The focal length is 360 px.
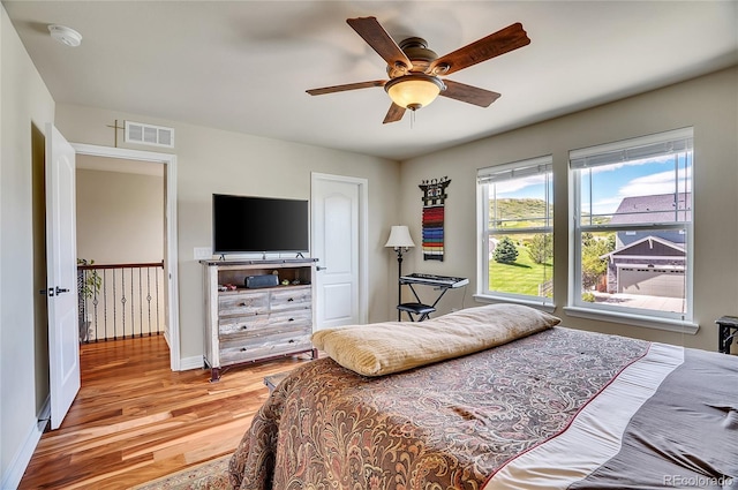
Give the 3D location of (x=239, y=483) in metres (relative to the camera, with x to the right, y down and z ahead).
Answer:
(-0.56, 1.03, 1.55)

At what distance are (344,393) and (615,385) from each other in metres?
0.92

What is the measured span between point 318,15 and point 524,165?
258cm

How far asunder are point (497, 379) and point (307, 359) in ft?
9.46

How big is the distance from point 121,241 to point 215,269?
3.49 m

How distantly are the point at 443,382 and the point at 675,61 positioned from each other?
258 cm

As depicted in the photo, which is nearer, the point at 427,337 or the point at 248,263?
the point at 427,337

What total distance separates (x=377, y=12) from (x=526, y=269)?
112 inches

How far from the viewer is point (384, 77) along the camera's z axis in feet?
8.31

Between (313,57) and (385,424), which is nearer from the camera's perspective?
(385,424)

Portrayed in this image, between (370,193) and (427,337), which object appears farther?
(370,193)

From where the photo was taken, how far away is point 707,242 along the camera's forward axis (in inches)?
97.2

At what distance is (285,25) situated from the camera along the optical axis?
190 centimetres

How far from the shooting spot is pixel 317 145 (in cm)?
428

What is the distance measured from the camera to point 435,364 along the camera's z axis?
1.41 metres

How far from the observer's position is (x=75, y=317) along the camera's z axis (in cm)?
287

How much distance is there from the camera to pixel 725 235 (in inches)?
94.1

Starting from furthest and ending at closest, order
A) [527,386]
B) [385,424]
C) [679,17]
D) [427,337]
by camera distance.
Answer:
[679,17]
[427,337]
[527,386]
[385,424]

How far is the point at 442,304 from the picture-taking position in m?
4.40

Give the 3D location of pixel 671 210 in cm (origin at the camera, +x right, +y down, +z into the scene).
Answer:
(229, -26, 270)

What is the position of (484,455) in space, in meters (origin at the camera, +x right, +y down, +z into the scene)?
(0.26, 0.47, 0.79)

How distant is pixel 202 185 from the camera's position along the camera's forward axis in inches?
142

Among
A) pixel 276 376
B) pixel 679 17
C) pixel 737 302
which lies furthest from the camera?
pixel 276 376
